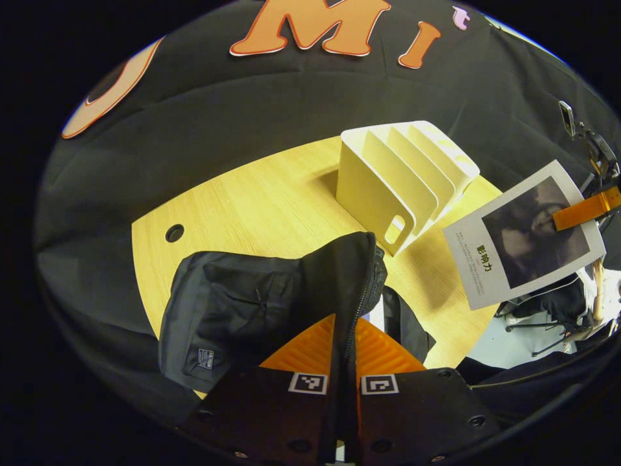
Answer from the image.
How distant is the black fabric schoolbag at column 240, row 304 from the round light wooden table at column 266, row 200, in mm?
305 mm
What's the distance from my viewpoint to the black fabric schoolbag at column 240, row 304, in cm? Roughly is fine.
33 cm
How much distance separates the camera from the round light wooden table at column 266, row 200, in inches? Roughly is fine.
21 in
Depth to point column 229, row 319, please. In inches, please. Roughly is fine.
12 in
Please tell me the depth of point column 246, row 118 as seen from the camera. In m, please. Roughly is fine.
0.44 m
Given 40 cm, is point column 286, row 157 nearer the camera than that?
No
